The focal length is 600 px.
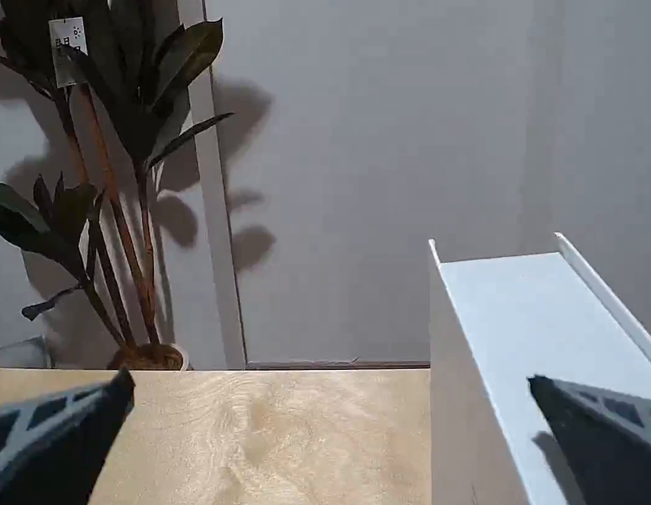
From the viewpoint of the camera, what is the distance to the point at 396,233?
1610 millimetres

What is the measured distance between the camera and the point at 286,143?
1524 millimetres

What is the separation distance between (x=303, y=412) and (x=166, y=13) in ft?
3.283

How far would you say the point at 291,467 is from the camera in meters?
0.452

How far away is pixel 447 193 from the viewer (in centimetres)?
154.6

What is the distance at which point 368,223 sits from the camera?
5.260 feet

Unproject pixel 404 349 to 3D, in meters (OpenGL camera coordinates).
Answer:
(0.231, -0.289, -1.772)

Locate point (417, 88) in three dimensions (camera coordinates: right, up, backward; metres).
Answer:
(0.223, 0.399, -1.434)

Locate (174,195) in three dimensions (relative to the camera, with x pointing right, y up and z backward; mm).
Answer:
(-355, 131, -1396)

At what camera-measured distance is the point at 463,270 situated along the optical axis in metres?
0.199

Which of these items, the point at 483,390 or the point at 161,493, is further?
the point at 161,493

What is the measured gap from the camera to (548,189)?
1.337 m

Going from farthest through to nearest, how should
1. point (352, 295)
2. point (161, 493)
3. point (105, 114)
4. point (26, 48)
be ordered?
point (352, 295) > point (105, 114) > point (26, 48) > point (161, 493)

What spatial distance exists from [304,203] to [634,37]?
0.877m

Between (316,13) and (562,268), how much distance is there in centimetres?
131.0

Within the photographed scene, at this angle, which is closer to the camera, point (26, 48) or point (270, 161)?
point (26, 48)

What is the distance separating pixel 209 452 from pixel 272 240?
3.920ft

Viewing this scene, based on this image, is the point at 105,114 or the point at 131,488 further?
the point at 105,114

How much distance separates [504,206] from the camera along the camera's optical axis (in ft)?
5.080

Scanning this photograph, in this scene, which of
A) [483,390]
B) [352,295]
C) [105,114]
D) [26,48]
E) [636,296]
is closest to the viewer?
[483,390]

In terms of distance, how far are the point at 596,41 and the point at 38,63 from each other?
112.0cm

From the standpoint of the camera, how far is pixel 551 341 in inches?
6.37

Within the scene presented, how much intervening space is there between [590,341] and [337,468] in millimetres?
325
